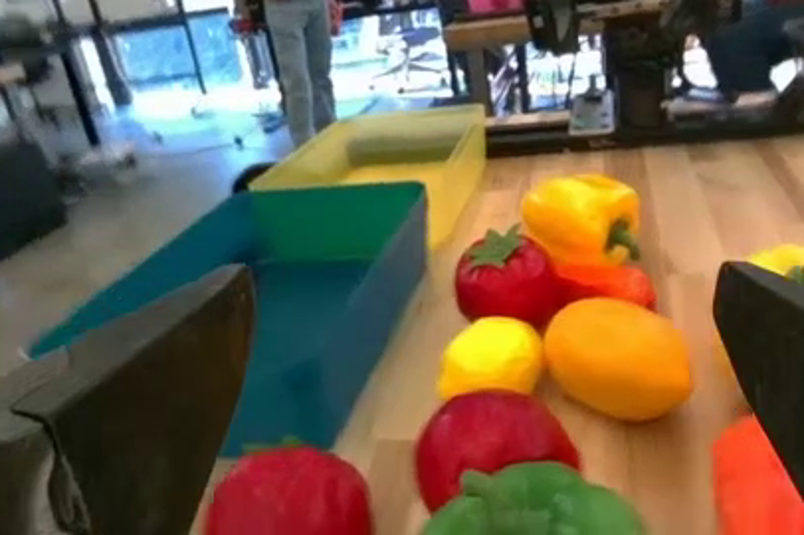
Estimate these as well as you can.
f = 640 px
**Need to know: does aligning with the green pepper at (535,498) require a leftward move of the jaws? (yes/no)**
no

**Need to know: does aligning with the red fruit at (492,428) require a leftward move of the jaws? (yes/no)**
no

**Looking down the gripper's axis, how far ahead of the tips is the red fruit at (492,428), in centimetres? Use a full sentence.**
Measured along the approach axis, the fingertips are short of the red fruit at (492,428) by 11.3 centimetres.

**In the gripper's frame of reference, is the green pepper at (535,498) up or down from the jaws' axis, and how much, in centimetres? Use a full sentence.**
For the arm to point straight at the green pepper at (535,498), its up/down shift in the end effector's frame is 10.9 centimetres down.

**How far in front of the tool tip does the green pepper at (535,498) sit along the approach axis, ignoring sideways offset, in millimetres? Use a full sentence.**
Only counting the approach direction, the green pepper at (535,498) is forward of the fingertip plane by 62 millimetres.

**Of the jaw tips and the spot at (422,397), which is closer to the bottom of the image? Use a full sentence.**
The spot at (422,397) is nearer the bottom of the image than the jaw tips.

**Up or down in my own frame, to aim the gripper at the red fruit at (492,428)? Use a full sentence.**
In the gripper's frame, the vertical direction toward the red fruit at (492,428) is down.

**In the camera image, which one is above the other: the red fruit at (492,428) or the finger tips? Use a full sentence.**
The finger tips appear above the red fruit at (492,428) in the camera image.

